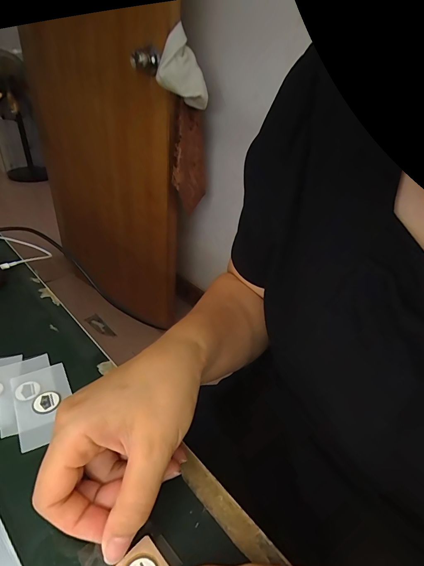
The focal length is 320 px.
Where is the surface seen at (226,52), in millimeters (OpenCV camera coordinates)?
(43, -693, 956)

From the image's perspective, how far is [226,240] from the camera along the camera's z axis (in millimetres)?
1333

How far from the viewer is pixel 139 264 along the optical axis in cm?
131.9

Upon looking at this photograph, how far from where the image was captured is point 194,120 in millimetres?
969

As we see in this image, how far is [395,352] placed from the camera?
0.697ft

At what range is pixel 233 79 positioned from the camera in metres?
1.008

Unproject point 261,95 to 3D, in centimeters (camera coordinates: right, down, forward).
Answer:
(17.1, -65.6, 110.8)

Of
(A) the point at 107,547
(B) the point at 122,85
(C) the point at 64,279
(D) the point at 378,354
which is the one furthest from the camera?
(C) the point at 64,279

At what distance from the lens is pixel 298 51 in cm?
111.0

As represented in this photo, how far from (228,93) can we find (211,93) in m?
0.080

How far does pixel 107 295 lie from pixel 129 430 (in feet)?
4.039

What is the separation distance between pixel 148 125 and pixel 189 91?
204 mm

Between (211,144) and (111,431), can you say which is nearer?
(111,431)

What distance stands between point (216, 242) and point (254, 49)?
0.663m

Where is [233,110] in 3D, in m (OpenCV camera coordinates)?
(0.073, -0.580, 1.068)

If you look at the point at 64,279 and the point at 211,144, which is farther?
the point at 64,279

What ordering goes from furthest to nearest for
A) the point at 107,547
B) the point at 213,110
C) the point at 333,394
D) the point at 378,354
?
1. the point at 213,110
2. the point at 333,394
3. the point at 378,354
4. the point at 107,547

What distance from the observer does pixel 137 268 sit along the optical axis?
132.8 cm

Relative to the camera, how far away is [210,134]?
1.045 m

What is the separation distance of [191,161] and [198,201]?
0.524 ft

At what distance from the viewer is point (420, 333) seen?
19.8 centimetres

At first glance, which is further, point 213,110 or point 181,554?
point 213,110

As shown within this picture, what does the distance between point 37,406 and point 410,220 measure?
0.297 metres
